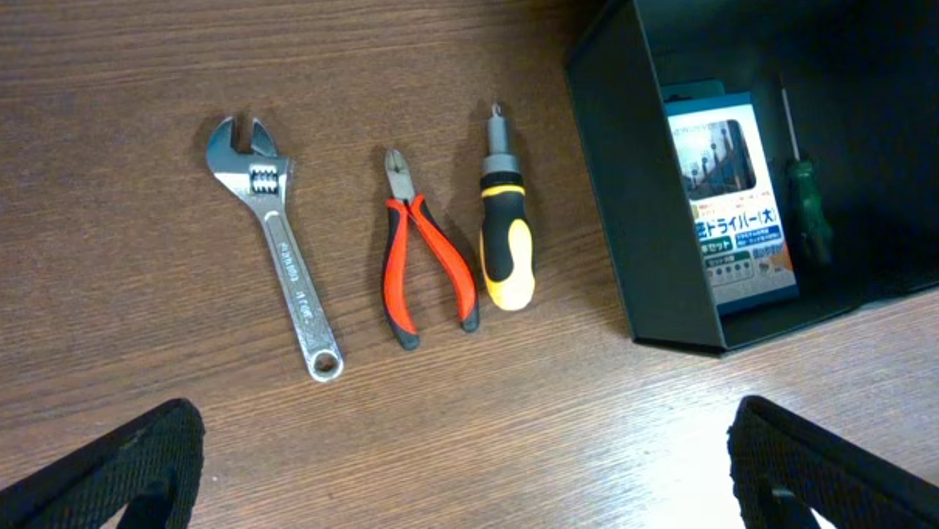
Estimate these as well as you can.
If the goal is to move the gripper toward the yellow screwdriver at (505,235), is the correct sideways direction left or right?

right

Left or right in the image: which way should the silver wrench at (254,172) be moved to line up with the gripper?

right

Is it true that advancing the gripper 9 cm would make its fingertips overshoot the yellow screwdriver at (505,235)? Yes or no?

no

